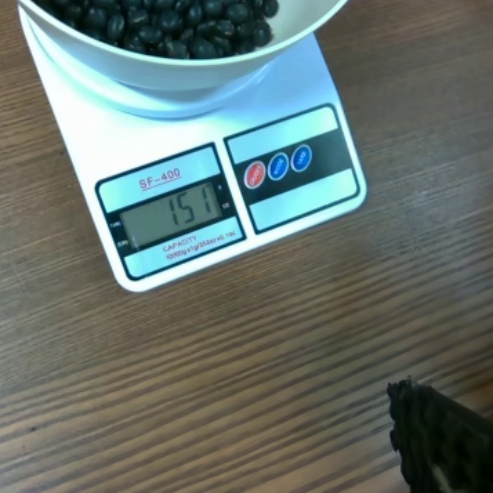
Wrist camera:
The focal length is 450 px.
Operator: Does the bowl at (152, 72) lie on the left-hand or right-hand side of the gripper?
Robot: left
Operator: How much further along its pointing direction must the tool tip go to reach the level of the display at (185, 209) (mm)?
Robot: 154 millimetres
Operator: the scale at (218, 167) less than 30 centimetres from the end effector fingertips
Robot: yes
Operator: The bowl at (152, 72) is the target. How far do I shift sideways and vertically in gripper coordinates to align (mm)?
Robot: 15 millimetres left, 56 millimetres up
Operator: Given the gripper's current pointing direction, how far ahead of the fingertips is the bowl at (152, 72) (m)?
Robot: 0.112 metres
